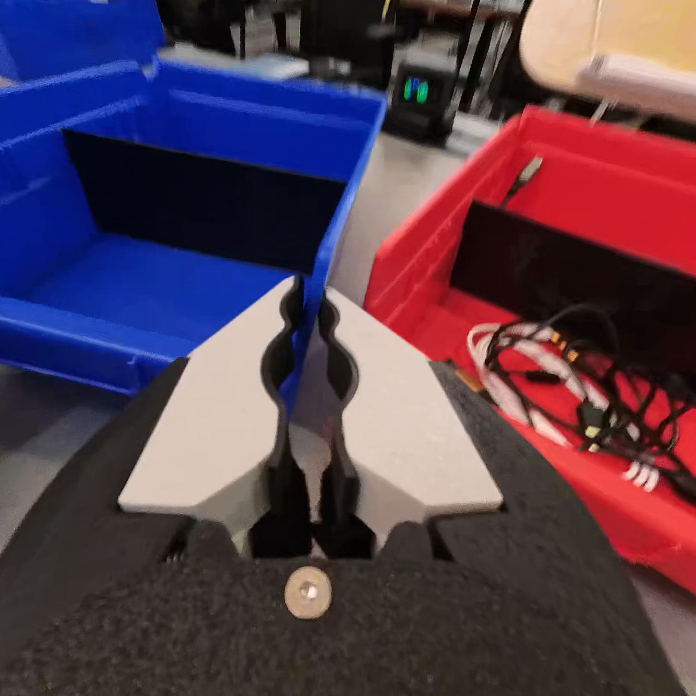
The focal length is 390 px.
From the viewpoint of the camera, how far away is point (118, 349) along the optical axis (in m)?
0.139

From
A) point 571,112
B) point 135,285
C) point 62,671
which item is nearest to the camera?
point 62,671

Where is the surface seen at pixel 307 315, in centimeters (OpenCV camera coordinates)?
(-1.6, -1.2, 13.8)

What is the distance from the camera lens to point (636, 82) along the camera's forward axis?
33.4cm

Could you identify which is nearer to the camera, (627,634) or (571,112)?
(627,634)

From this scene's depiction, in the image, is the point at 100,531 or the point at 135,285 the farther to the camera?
the point at 135,285

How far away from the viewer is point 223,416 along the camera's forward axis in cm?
7.9

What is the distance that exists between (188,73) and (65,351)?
0.963ft

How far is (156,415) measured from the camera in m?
0.078

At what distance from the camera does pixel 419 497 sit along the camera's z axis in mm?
67

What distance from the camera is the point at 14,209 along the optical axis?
21.3 cm

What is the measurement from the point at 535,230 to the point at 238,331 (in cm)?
22.5

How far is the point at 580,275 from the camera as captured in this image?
0.262 m

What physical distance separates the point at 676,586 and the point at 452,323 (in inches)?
6.86

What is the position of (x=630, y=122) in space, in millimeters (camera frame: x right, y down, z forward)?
(1626, -1328, 2342)

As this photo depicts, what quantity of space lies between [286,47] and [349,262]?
1939 mm

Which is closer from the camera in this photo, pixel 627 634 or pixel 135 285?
pixel 627 634

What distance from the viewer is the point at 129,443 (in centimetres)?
7.2

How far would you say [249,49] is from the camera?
3.197 m

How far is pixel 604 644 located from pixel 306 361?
20.8 centimetres

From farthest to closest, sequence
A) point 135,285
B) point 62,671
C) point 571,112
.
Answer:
point 571,112 → point 135,285 → point 62,671

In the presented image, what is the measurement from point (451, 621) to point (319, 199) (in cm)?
22.9

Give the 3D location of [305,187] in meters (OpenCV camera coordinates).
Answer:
(-0.028, -0.100, 0.234)
